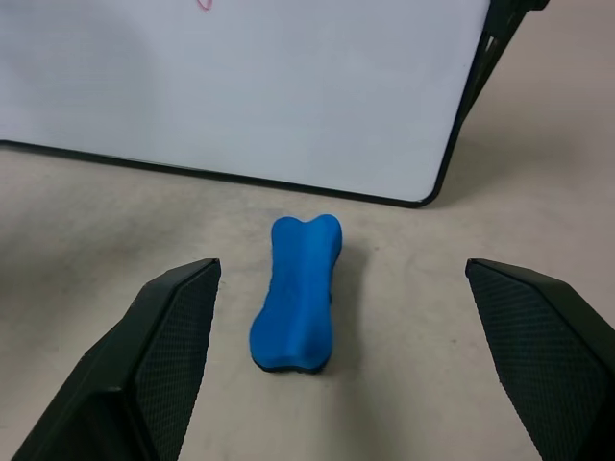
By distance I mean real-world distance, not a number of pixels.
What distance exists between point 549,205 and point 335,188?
0.440 ft

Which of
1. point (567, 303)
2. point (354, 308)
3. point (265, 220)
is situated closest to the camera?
point (567, 303)

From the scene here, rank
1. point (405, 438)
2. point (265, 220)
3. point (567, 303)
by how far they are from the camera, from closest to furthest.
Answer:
point (567, 303), point (405, 438), point (265, 220)

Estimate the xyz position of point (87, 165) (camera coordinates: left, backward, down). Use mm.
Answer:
(135, -237, -41)

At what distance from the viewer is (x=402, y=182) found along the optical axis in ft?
0.71

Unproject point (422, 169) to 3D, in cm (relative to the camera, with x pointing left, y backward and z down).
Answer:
(-6.6, -20.7, -3.3)

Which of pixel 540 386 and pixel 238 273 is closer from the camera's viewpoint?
pixel 540 386

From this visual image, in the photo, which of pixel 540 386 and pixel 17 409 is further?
pixel 17 409

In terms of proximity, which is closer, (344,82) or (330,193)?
(344,82)

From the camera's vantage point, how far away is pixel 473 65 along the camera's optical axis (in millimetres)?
172

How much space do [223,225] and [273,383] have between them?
0.299 ft

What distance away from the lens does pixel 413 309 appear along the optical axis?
7.13 inches

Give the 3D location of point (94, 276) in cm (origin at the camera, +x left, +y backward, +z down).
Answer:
(10.2, -18.5, 2.3)

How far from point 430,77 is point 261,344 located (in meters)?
0.14

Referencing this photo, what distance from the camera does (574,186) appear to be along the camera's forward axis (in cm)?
24.6

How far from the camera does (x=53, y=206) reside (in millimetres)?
214

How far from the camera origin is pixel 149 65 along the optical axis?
19.4cm

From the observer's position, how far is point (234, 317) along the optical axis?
176 mm

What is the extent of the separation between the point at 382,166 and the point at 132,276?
0.14m

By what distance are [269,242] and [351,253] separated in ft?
0.14

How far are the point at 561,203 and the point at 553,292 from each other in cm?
19.9

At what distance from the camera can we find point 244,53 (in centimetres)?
18.3

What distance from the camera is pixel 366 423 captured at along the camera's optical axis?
147mm
